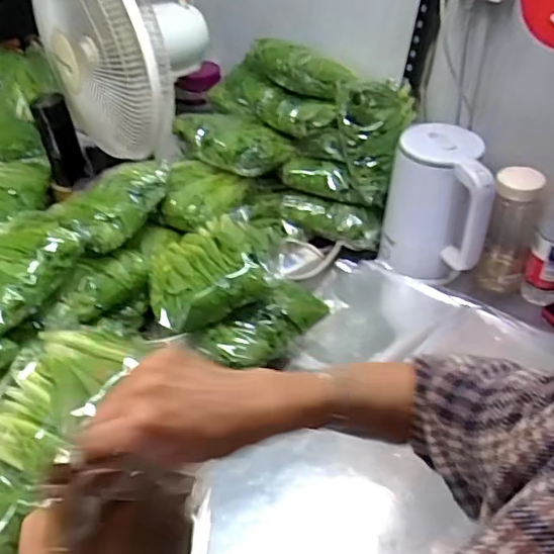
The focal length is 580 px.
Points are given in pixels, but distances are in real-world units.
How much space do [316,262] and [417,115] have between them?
313 millimetres

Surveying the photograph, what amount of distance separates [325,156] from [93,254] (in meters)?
0.428

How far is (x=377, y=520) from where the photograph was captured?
670mm

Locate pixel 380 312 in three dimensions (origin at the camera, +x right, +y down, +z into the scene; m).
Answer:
(0.166, 0.058, 0.932)

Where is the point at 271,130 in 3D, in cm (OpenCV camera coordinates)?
(-1.0, -26.0, 103.4)

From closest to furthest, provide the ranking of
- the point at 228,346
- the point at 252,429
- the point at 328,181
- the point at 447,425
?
the point at 252,429, the point at 447,425, the point at 228,346, the point at 328,181

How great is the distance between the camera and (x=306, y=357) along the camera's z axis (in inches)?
33.82

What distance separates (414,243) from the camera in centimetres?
94.9

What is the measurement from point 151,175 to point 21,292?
28.4 centimetres

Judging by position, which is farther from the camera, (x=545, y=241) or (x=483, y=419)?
(x=545, y=241)

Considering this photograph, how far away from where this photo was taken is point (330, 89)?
973 mm

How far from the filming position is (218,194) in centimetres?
95.7

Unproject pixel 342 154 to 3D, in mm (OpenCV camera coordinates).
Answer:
(109, -205, 970)

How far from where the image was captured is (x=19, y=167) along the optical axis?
3.728 feet

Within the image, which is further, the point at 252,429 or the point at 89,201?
the point at 89,201

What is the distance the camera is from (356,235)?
995 millimetres

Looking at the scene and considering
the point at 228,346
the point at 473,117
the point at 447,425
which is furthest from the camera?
the point at 473,117

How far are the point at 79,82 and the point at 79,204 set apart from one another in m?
0.227

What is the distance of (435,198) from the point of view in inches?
35.02

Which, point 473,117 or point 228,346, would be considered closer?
point 228,346

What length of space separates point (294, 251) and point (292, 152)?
0.578 ft

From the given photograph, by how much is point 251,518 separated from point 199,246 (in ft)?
1.269

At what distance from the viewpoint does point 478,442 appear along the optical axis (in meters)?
0.396
